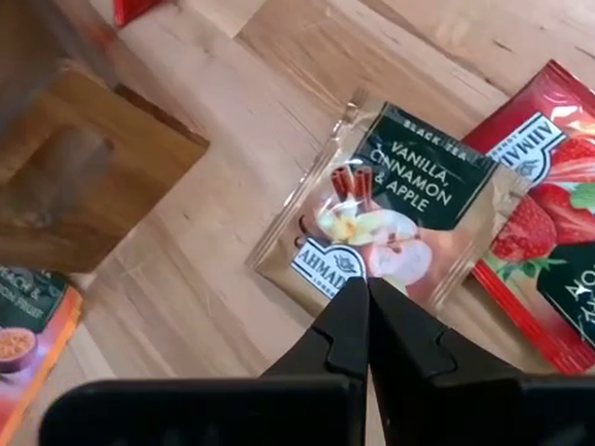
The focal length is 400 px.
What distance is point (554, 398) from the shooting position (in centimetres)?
3.3

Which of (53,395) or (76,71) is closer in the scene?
(76,71)

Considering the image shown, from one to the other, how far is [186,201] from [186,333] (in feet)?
0.17

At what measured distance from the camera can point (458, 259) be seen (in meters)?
0.12

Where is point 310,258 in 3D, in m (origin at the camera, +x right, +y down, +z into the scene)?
(0.005, 0.012, 0.137)

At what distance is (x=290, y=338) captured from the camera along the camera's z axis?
5.51 inches

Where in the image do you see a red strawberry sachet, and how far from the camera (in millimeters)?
(585, 236), 108 millimeters

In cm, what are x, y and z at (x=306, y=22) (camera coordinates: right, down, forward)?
(0.4, -8.3, 16.7)

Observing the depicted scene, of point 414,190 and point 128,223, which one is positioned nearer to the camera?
point 414,190

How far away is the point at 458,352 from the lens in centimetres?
6.2

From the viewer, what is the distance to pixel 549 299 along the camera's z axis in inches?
4.30

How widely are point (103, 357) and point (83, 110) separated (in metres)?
0.10

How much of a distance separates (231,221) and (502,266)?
3.88 inches

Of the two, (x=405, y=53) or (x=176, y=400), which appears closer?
(x=176, y=400)

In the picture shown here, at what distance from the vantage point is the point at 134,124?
142mm

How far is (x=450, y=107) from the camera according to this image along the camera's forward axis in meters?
0.14

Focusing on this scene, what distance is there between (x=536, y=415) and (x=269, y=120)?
14.5 centimetres

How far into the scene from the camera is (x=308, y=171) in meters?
0.15

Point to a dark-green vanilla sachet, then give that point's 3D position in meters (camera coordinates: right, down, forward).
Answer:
(388, 212), at (0.030, -0.003, 0.128)
